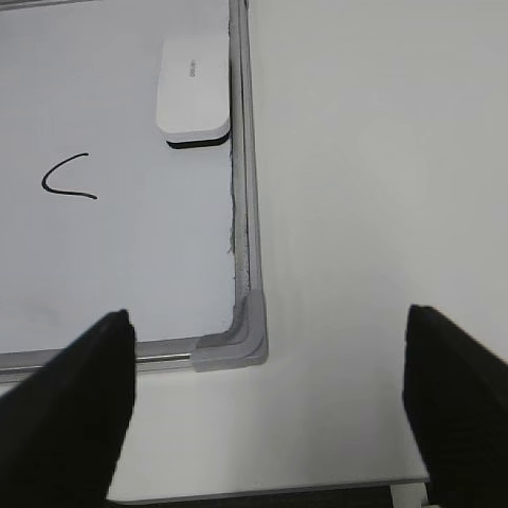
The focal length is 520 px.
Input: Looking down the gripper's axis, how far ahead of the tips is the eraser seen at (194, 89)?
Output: 35.1 centimetres
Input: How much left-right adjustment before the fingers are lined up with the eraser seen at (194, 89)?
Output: 5.5 centimetres left
